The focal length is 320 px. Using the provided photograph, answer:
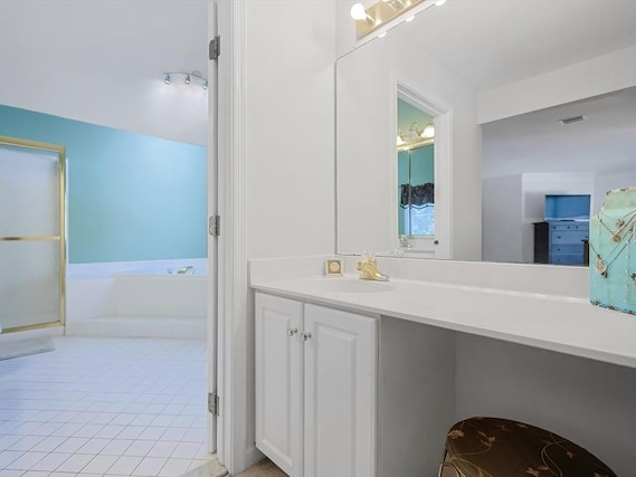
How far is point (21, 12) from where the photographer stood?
184cm

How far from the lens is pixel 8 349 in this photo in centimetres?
271

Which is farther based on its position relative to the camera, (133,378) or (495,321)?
(133,378)

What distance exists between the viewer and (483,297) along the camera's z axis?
1.11 meters

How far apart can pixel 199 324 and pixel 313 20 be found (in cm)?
282

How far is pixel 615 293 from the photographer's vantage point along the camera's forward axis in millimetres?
886

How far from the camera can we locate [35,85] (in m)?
2.60

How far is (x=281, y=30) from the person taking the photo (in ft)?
4.97

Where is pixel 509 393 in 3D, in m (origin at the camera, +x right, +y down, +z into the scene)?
(0.69, 0.57, 1.21)

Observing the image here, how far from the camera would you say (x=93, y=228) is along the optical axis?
3.67 meters

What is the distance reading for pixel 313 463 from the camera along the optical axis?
3.64ft

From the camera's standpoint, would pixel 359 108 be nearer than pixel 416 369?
No

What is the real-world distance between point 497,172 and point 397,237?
53 centimetres

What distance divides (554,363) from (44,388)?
112 inches

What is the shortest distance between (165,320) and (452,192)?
122 inches

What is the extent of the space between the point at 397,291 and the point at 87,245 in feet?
12.5

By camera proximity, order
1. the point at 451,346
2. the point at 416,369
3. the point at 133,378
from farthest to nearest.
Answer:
the point at 133,378, the point at 451,346, the point at 416,369

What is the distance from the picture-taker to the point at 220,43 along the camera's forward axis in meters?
1.39

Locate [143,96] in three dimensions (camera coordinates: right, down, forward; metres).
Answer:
(-1.64, -1.33, 2.94)

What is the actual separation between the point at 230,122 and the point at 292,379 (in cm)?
107

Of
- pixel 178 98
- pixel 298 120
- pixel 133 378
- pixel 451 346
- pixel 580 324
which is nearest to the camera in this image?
pixel 580 324

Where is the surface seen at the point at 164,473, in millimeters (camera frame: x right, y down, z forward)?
(-649, 991, 1328)

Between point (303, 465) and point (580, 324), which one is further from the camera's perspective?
point (303, 465)
